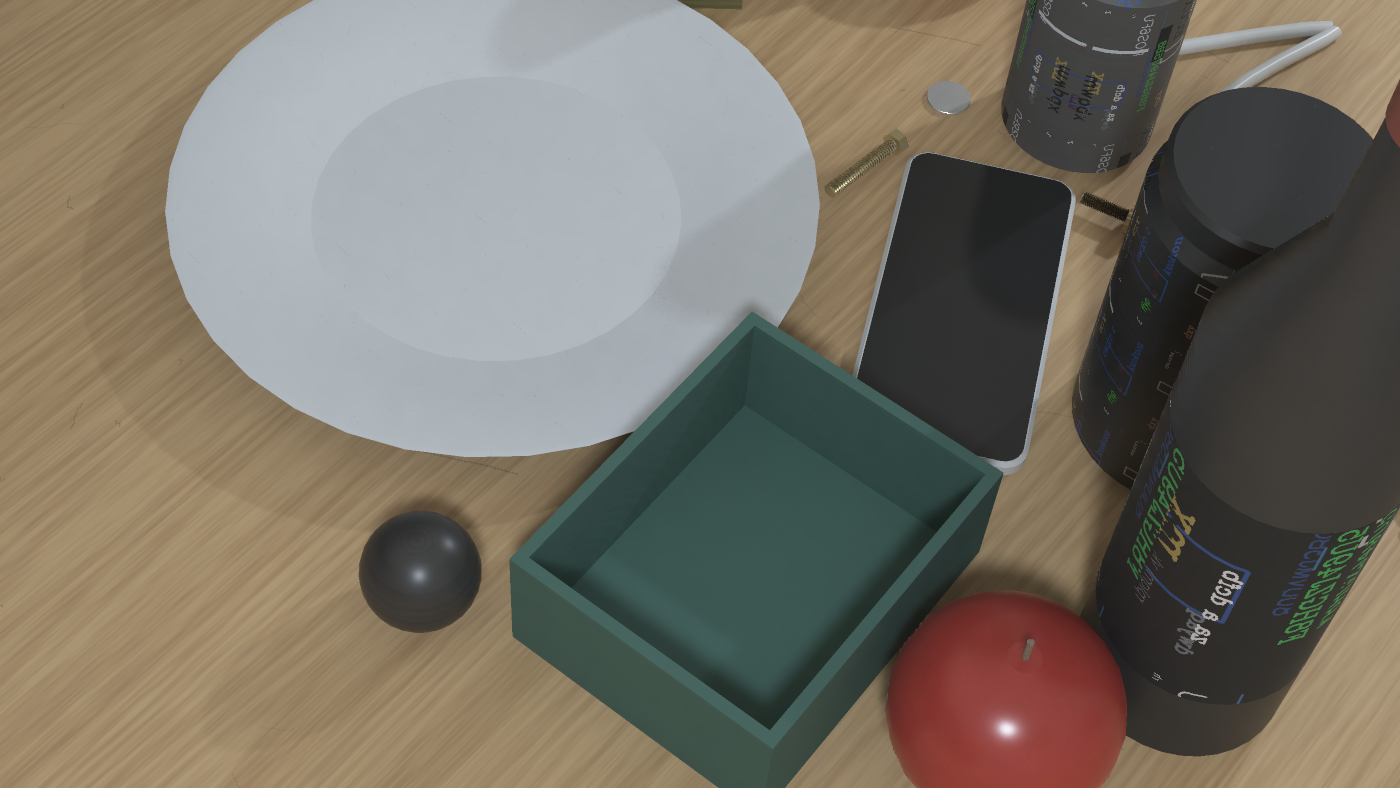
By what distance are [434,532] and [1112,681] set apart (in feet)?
0.766

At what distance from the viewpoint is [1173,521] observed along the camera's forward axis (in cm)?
65.6

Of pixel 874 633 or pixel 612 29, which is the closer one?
pixel 874 633

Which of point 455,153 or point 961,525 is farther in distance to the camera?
point 455,153

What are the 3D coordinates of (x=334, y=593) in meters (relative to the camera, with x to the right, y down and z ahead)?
(-0.131, 0.072, 0.766)

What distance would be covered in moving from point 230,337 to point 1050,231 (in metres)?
0.329

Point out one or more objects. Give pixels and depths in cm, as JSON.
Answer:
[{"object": "bolt", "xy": [857, 170], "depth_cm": 88.5}, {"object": "ball", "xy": [420, 571], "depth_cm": 72.7}]

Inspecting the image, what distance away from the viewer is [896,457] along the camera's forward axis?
2.541ft

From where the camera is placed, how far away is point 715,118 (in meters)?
0.890

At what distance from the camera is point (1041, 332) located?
840 millimetres

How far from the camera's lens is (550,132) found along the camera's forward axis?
2.925 feet

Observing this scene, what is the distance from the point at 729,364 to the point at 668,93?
0.559ft

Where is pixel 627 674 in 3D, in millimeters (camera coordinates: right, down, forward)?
(-24, 94, 716)

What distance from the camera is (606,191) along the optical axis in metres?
0.875

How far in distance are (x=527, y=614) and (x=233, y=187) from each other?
0.768ft

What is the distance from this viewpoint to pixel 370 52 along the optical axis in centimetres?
90.3

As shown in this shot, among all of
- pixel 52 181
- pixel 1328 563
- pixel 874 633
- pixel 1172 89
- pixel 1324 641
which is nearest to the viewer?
pixel 1328 563

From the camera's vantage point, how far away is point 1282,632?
2.212ft
